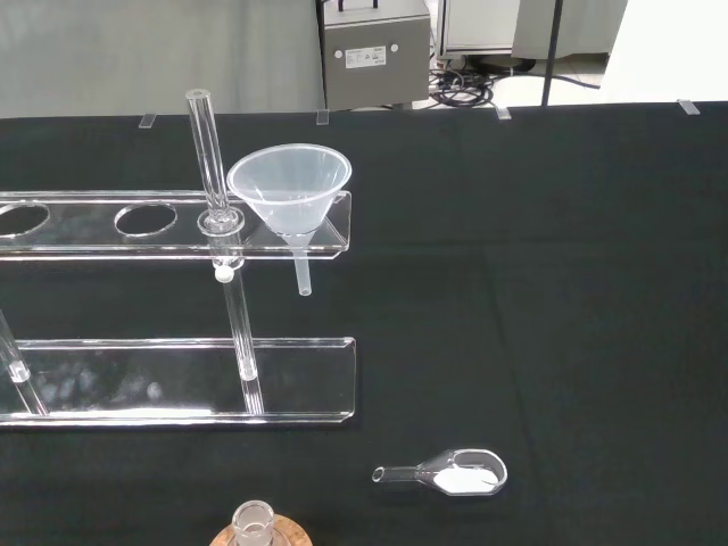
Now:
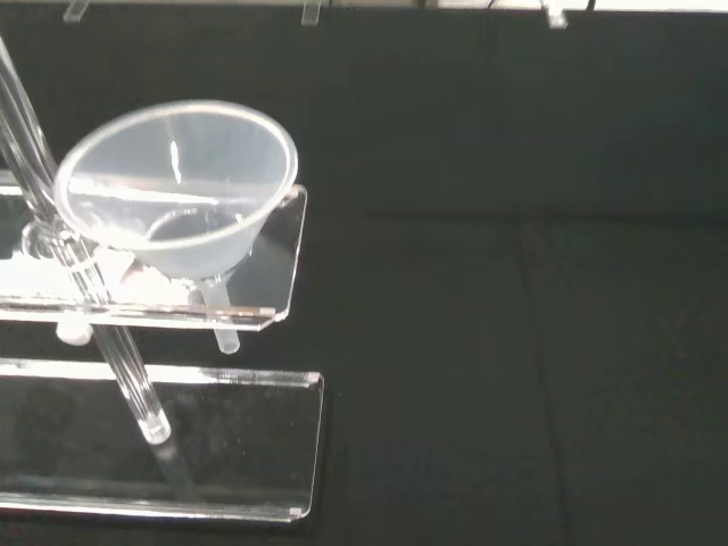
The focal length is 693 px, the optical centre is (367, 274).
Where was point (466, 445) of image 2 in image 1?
[454, 374]
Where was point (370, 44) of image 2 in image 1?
[368, 136]
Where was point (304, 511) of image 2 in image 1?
[350, 412]
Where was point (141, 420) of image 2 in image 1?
[242, 359]
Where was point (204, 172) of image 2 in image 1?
[294, 182]
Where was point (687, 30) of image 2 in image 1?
[599, 117]
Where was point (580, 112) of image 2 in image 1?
[523, 173]
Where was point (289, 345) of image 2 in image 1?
[329, 323]
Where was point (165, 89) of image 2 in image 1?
hidden
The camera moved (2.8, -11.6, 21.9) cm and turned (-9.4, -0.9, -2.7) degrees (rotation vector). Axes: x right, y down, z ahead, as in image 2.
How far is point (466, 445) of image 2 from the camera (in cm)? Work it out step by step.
In image 1: (454, 374)
Lens distortion: small
With the camera's turn undone = (454, 374) rotated by (9.4, 0.9, 2.7) degrees = (462, 264)
Shift in y = 264 − 445 = -181 px
Pixels from centre = 264 − 274 = -10 px
Depth = (focal length × move down − pixels from centre × move ahead) ÷ shift = (693 × (-11.6) − (-10) × 21.9) ÷ (-181) = (-8038.8 − (-219)) ÷ (-181) = -7819.8 ÷ (-181) = 43.2 cm
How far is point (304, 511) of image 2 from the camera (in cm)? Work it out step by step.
In image 1: (350, 412)
Lens distortion: small
With the camera's turn undone = (350, 412) rotated by (9.4, 0.9, 2.7) degrees = (357, 296)
Shift in y = 296 − 511 = -215 px
Pixels from centre = 296 − 274 = 22 px
Depth = (focal length × move down − pixels from centre × move ahead) ÷ shift = (693 × (-11.6) − 22 × 21.9) ÷ (-215) = (-8038.8 − 481.8) ÷ (-215) = -8520.6 ÷ (-215) = 39.6 cm
